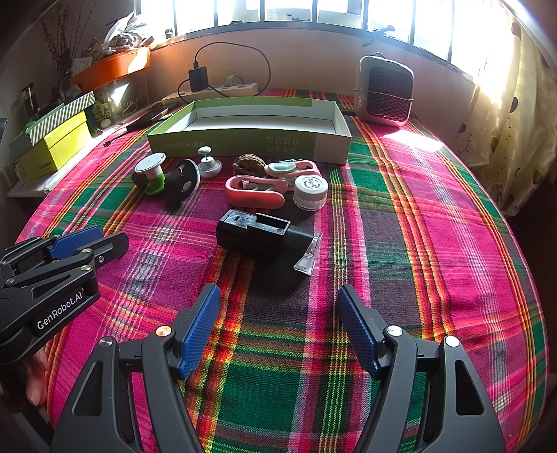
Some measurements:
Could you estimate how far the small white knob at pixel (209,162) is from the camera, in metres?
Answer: Looks like 0.187 metres.
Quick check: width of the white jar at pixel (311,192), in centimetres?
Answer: 2.6 centimetres, roughly.
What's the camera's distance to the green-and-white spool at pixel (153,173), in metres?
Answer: Its depth is about 0.171 metres.
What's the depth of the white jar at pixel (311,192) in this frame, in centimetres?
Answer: Roughly 15.7 centimetres.
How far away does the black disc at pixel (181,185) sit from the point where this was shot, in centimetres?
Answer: 17.0 centimetres.
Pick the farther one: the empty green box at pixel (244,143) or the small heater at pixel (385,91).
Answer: The more distant is the small heater.
